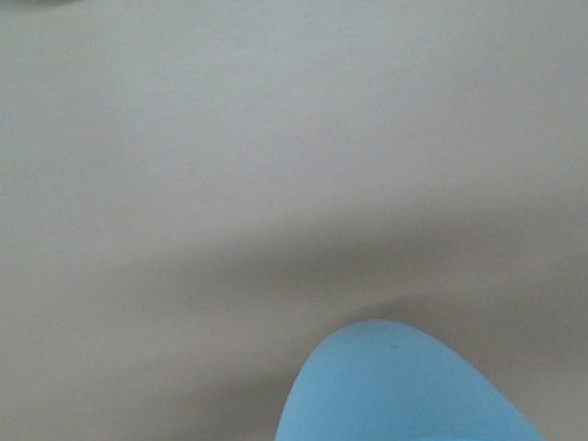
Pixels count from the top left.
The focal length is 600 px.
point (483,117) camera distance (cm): 28.3
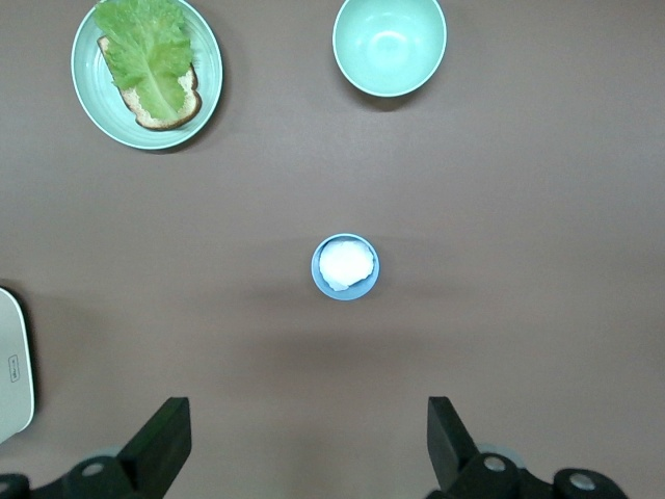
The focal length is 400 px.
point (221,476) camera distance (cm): 63.1
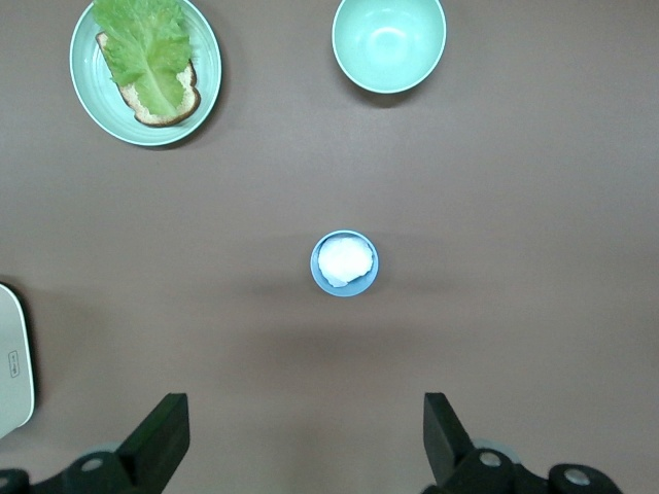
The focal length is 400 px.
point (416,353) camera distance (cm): 58.5
